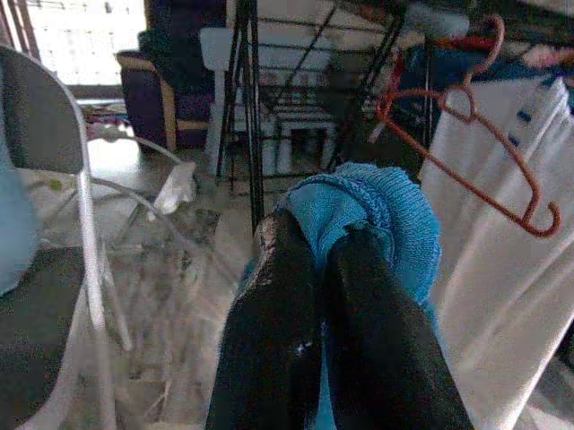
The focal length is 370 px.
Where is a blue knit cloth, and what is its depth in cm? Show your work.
Pixel: (363, 196)
Endpoints: (289, 192), (439, 254)
Apparent span = sqrt((439 - 289)**2 + (254 - 192)**2) = 162 px
Physical span ~ 4.1 cm
Depth = focal length * physical span / apparent span = 370 * 4.1 / 162 = 9.4 cm
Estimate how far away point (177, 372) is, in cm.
86.0
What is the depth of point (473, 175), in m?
0.609
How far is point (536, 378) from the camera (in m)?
0.622
